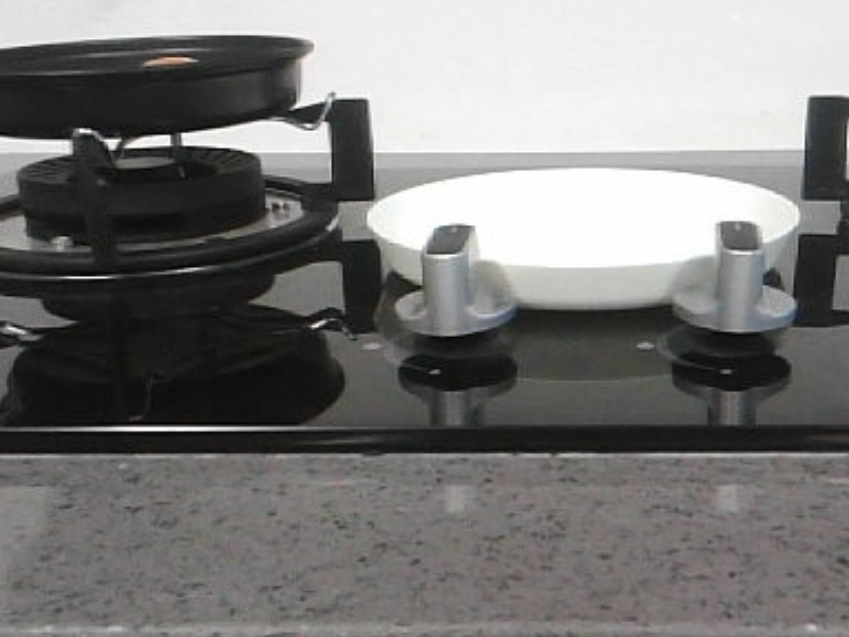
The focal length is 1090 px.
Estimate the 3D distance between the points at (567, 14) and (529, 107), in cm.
6.7
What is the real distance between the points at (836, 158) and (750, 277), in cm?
22.0
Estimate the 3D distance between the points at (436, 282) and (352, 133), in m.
0.217
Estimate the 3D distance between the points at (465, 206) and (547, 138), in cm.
27.7
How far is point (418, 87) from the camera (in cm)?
77.3
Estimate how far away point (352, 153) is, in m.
0.533
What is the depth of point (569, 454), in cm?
31.2
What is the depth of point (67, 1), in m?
0.761
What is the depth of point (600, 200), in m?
0.549
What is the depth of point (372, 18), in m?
0.758
